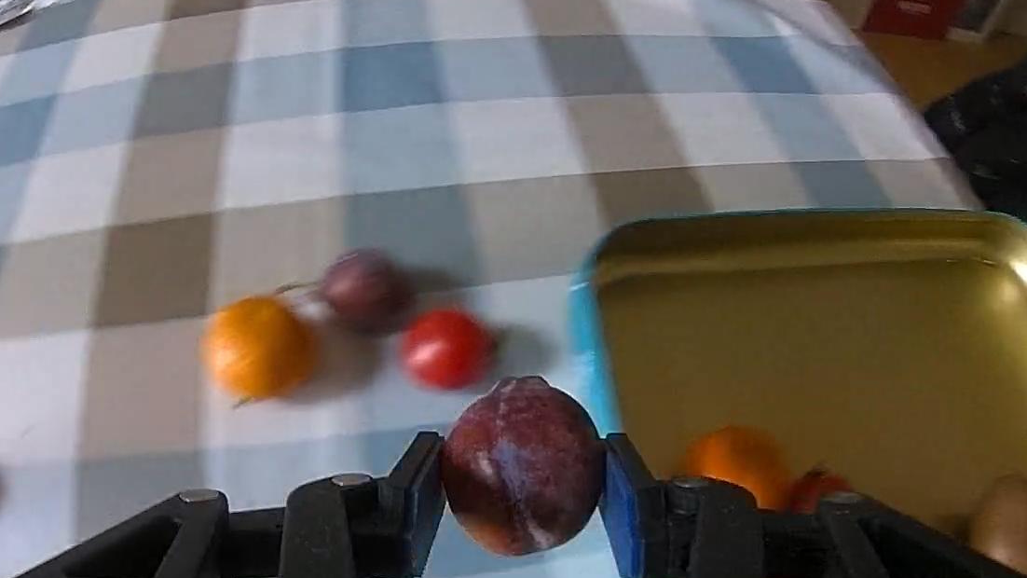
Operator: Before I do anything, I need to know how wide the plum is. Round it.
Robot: 3 centimeters
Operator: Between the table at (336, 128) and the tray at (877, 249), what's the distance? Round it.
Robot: 31 centimeters
